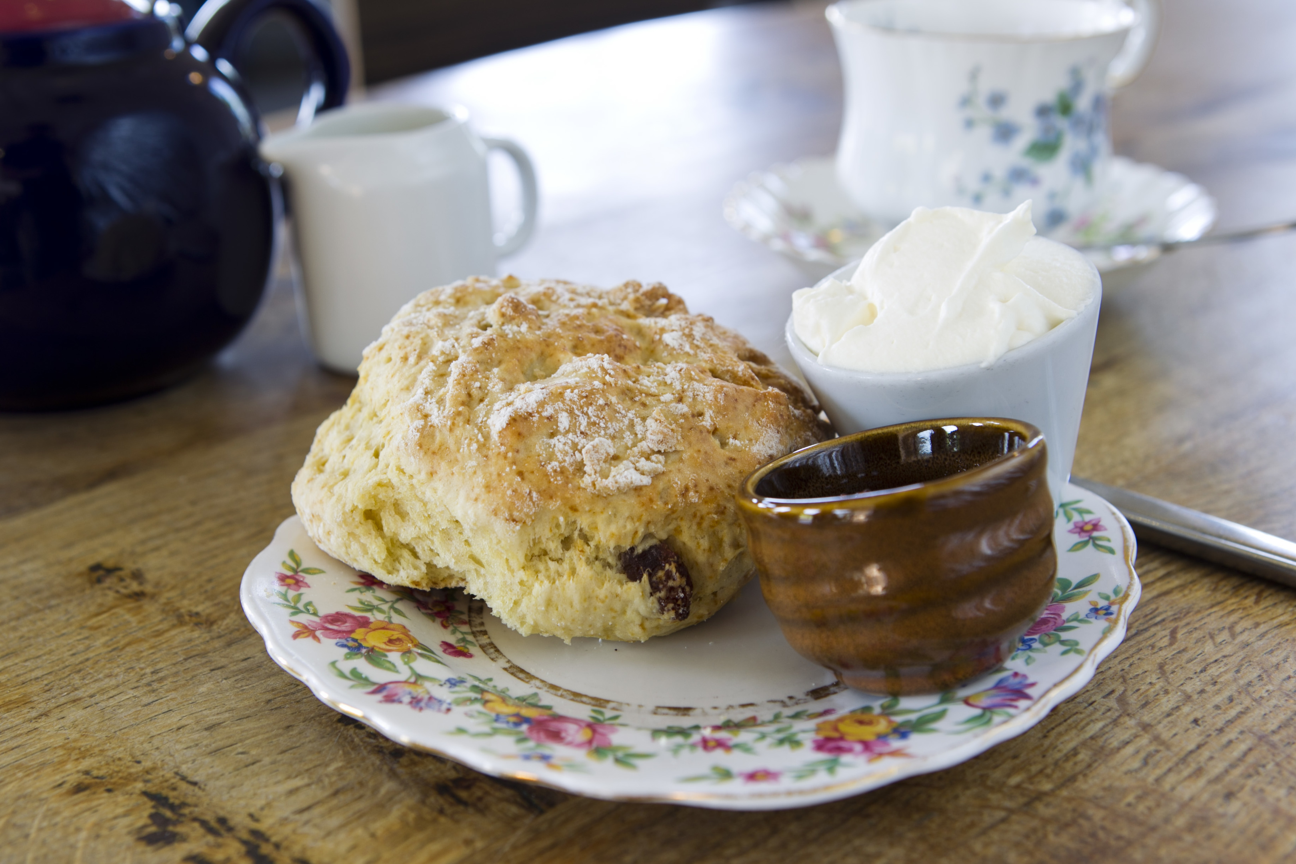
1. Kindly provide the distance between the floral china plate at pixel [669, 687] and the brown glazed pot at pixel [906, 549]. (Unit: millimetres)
about 55 millimetres
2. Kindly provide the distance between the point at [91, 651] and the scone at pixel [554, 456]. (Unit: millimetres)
about 106 millimetres
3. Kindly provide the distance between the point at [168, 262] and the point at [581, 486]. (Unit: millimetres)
about 170 millimetres
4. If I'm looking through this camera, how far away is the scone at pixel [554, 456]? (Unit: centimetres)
about 31.9 centimetres
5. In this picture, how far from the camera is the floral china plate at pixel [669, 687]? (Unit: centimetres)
about 31.6 centimetres
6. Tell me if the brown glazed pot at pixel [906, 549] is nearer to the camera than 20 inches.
yep
